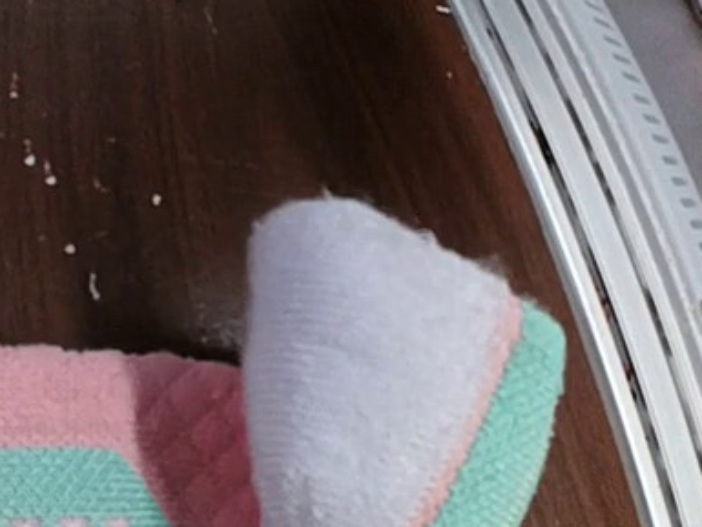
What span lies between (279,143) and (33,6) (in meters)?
0.07

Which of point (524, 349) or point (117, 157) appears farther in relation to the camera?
point (117, 157)

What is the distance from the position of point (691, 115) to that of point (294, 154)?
0.855 feet

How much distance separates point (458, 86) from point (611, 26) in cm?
15.1

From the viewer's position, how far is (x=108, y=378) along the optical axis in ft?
0.31

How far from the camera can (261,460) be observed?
8.0cm

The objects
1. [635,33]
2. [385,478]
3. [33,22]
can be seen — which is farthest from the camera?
[635,33]

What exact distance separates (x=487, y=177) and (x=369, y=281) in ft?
0.37

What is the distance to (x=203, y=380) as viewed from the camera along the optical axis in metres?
0.10

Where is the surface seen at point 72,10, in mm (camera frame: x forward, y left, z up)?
(127, 66, 60)

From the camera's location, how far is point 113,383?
95 mm

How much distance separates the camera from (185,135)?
0.431ft

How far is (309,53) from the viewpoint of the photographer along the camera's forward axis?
0.530 feet

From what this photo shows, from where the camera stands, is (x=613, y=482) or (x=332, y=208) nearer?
(x=332, y=208)

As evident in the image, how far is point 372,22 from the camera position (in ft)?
0.60

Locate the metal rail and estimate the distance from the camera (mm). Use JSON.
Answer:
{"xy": [653, 199], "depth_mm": 231}

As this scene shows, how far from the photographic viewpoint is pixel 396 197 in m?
0.16

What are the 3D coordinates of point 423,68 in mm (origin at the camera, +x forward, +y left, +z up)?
(187, -22, 62)
